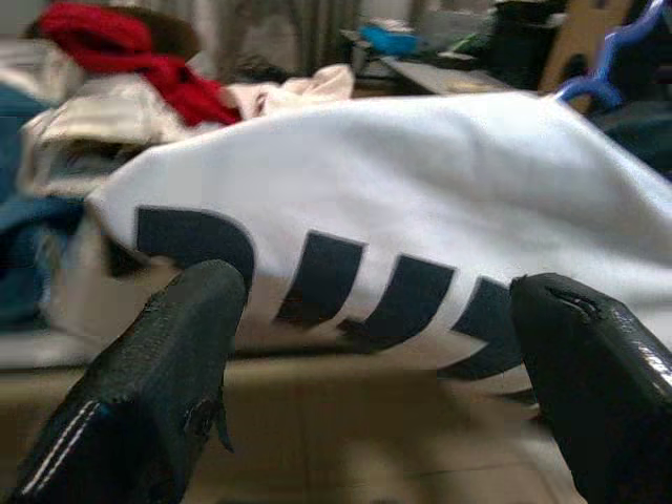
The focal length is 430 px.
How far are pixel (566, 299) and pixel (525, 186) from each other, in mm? 127 millimetres
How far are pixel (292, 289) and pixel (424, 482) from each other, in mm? 880 millimetres
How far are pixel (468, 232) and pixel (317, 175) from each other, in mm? 69 millimetres
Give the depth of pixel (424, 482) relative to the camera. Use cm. 91.5 centimetres
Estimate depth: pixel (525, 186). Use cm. 19.4 centimetres
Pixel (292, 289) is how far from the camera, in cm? 20.5 centimetres
